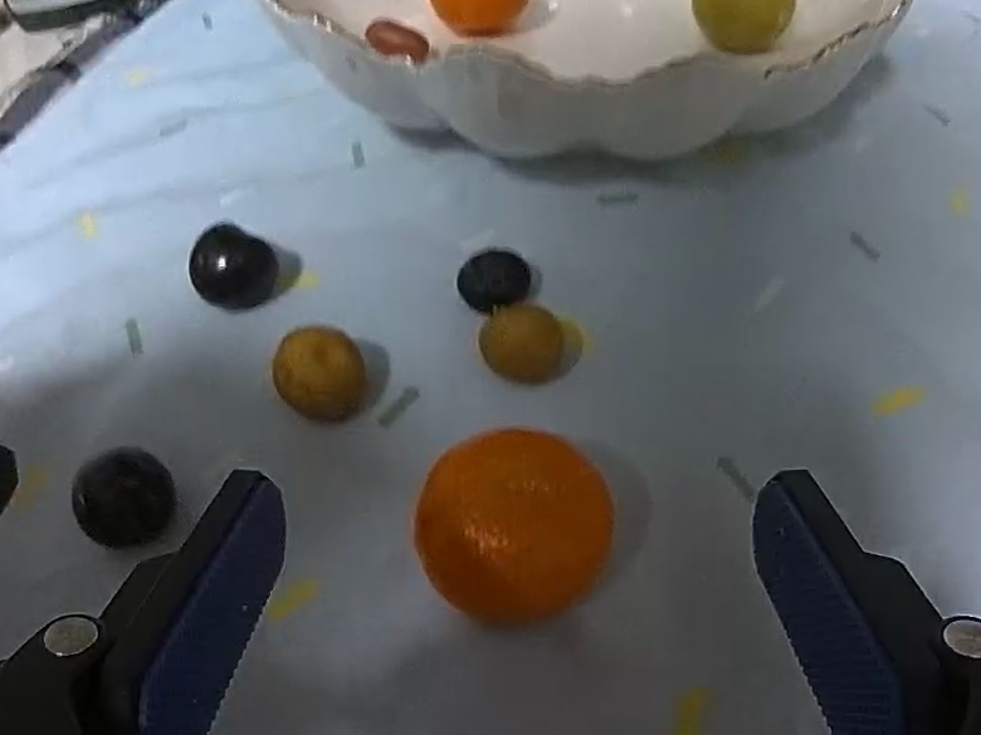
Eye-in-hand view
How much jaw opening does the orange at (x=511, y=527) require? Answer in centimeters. 4.4
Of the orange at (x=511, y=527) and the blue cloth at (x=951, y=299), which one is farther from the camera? blue cloth
